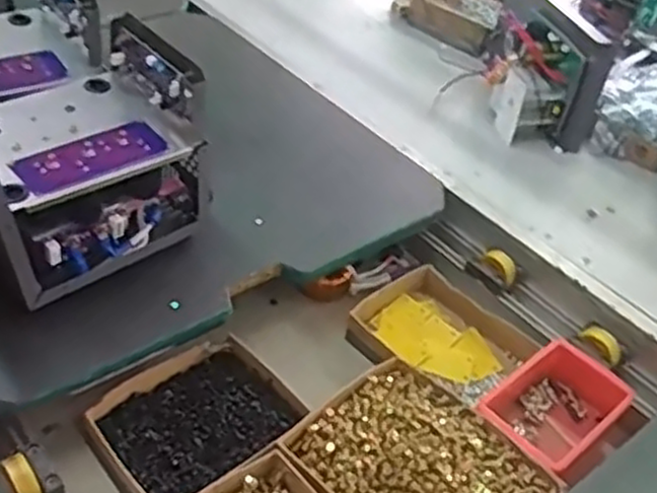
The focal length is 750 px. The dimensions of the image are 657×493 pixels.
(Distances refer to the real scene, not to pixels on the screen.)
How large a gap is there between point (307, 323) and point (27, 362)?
0.307 meters

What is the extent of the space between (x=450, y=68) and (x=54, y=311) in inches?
28.48

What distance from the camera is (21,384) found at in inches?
25.41

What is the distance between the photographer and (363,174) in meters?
0.925

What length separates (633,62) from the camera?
111.7 cm

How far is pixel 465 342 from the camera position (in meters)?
0.848

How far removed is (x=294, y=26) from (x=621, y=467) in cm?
94.6

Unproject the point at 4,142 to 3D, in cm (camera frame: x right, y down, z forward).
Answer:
(-29.6, -9.5, 68.6)

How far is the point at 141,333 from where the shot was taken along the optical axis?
69.6 centimetres

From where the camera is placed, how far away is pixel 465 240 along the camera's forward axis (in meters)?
0.904

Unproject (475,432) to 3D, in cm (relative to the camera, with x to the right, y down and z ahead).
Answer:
(13.7, 17.4, 70.7)

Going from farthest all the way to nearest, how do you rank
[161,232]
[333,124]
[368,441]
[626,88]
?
[626,88], [333,124], [161,232], [368,441]

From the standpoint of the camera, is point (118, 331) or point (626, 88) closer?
point (118, 331)

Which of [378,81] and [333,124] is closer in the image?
[333,124]

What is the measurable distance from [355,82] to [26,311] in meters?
0.651

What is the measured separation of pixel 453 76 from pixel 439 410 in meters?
0.605

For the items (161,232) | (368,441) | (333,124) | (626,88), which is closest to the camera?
(368,441)

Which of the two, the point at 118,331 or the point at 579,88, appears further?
the point at 579,88

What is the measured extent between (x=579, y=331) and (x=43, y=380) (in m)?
0.547

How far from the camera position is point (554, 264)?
2.849 ft

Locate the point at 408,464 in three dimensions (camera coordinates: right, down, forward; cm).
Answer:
(7.0, 19.3, 66.9)

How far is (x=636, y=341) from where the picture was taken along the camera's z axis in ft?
2.635

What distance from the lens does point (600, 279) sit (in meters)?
0.849
